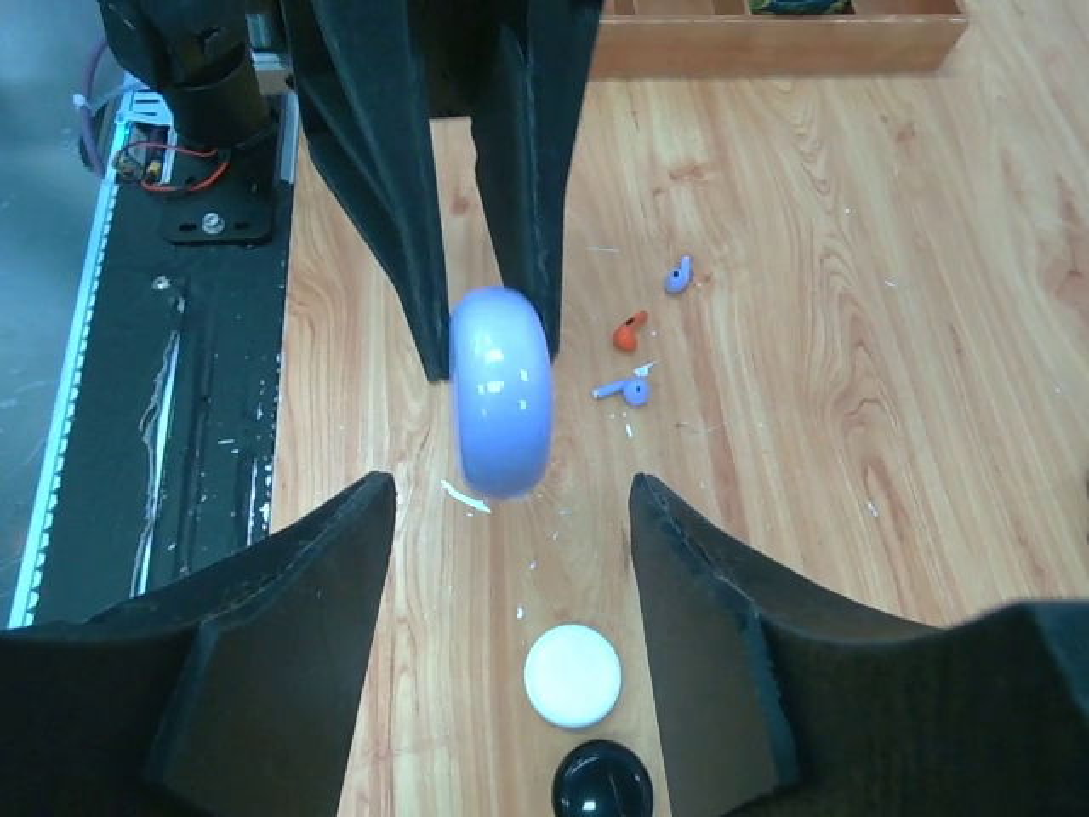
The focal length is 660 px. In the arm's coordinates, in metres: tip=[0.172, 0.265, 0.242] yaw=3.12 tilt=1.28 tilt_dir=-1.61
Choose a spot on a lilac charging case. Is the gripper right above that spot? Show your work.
Lilac charging case: at (501, 366)
Where the gripper would land: (510, 491)
Gap right in the image ~ -0.003 m
Gap up in the image ~ 0.020 m
Image right, in the arm's axes = (cos(yaw), sin(yaw)) = (cos(3.12), sin(3.12)) = (-1.000, 0.022)
Image up, in the arm's axes = (-sin(yaw), cos(yaw)) = (-0.022, -1.000)
Move = gap right * image right + gap up * image up = -0.003 * (-1.000, 0.022) + 0.020 * (-0.022, -1.000) = (0.003, -0.020) m
Goal = tip + move = (0.172, 0.265) + (0.003, -0.020) = (0.175, 0.245) m
Distance to move = sqrt(0.003**2 + (-0.020)**2) = 0.02022 m
Lined up (within 0.02 m)? 0.02022 >= 0.02, so no
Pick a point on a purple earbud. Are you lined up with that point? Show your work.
Purple earbud: at (678, 279)
Where the gripper would land: (510, 491)
Gap right in the image ~ 0.114 m
Gap up in the image ~ 0.207 m
Image right, in the arm's axes = (cos(yaw), sin(yaw)) = (cos(3.12), sin(3.12)) = (-1.000, 0.022)
Image up, in the arm's axes = (-sin(yaw), cos(yaw)) = (-0.022, -1.000)
Move = gap right * image right + gap up * image up = 0.114 * (-1.000, 0.022) + 0.207 * (-0.022, -1.000) = (-0.119, -0.204) m
Goal = tip + move = (0.172, 0.265) + (-0.119, -0.204) = (0.053, 0.061) m
Distance to move = sqrt((-0.119)**2 + (-0.204)**2) = 0.236 m
Lined up (within 0.02 m)? 0.236 >= 0.02, so no
